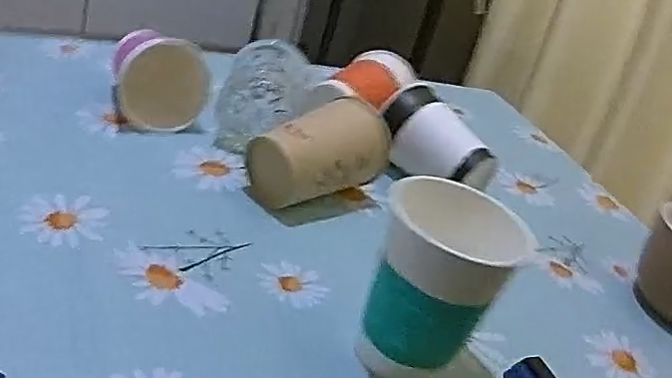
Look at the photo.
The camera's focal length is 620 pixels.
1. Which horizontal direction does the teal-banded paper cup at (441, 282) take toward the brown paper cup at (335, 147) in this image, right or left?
left
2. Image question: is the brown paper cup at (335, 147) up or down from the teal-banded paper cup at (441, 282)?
up
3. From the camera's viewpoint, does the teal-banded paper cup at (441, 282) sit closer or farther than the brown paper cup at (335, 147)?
closer
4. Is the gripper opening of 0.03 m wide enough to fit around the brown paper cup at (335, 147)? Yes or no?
No.
